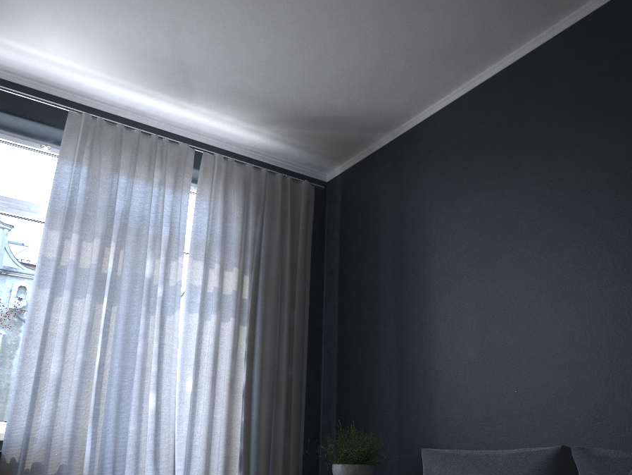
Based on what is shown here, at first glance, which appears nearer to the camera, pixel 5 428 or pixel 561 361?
pixel 561 361

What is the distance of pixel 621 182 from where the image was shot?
2861 mm

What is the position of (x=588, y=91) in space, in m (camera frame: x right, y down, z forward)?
(1.38, -0.74, 3.13)

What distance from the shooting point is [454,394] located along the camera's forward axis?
136 inches

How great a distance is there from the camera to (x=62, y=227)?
3.70 m

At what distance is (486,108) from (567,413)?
1.84m

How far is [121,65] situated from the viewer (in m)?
3.90

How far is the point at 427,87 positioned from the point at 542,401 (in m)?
2.06

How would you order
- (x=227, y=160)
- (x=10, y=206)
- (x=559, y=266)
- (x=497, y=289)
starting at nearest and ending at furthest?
(x=559, y=266), (x=497, y=289), (x=10, y=206), (x=227, y=160)

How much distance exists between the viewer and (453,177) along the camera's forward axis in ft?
12.7

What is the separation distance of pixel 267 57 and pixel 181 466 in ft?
8.16

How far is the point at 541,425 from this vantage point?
9.60 ft

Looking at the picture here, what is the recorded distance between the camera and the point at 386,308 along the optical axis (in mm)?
4137

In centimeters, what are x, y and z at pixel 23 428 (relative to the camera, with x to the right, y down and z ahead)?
(-154, 101, 331)

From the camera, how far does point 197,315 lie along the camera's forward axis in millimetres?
4023

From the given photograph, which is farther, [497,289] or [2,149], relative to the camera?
[2,149]

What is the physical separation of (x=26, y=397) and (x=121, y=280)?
84 cm

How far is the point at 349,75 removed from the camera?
390 centimetres

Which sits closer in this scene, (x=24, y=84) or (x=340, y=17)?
(x=340, y=17)

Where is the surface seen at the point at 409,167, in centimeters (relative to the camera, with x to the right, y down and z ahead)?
(64, -48, 427)

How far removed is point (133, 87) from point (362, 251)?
1.91 meters

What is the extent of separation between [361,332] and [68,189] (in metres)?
2.10

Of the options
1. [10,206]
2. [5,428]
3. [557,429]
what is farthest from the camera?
[10,206]
